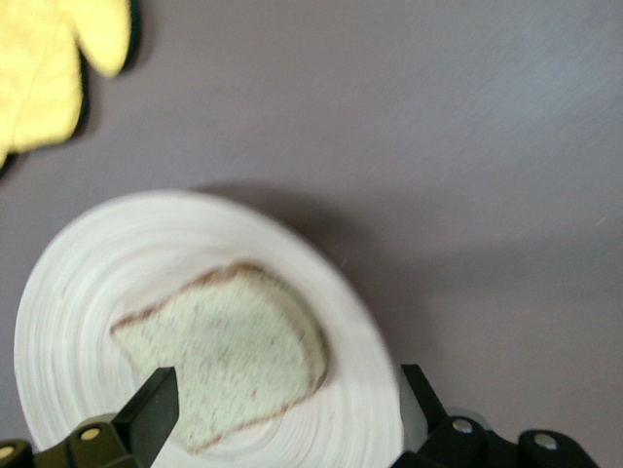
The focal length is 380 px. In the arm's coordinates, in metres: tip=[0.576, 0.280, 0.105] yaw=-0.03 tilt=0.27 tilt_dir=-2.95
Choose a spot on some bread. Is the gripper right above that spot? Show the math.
Bread: at (229, 342)
Spot straight below the gripper: (324, 313)
Offset right in the picture ≈ -0.065 m
Offset up in the picture ≈ -0.025 m
Picture right, in the arm's axes = (cos(yaw), sin(yaw)) = (cos(-0.03), sin(-0.03)) = (1.000, -0.030)
Picture up, in the arm's axes = (-sin(yaw), cos(yaw)) = (0.030, 1.000)
Move = offset right × picture right + offset up × picture up = -0.065 × (1.000, -0.030) + (-0.025) × (0.030, 1.000) = (-0.066, -0.023) m
Target = tip + move = (0.576, 0.280) + (-0.066, -0.023) = (0.510, 0.257) m
Length of the move = √((-0.066)² + (-0.023)²) = 0.070 m
Lined up (within 0.02 m)? 0.070 ≥ 0.02, so no
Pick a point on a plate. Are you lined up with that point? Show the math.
Plate: at (96, 292)
Spot straight below the gripper: (324, 313)
Offset right in the picture ≈ -0.179 m
Offset up in the picture ≈ -0.002 m
Picture right, in the arm's axes = (cos(yaw), sin(yaw)) = (cos(-0.03), sin(-0.03)) = (1.000, -0.030)
Picture up, in the arm's axes = (-sin(yaw), cos(yaw)) = (0.030, 1.000)
Move = offset right × picture right + offset up × picture up = -0.179 × (1.000, -0.030) + (-0.002) × (0.030, 1.000) = (-0.179, 0.003) m
Target = tip + move = (0.576, 0.280) + (-0.179, 0.003) = (0.397, 0.283) m
Length of the move = √((-0.179)² + 0.003²) = 0.179 m
Lined up (within 0.02 m)? 0.179 ≥ 0.02, so no
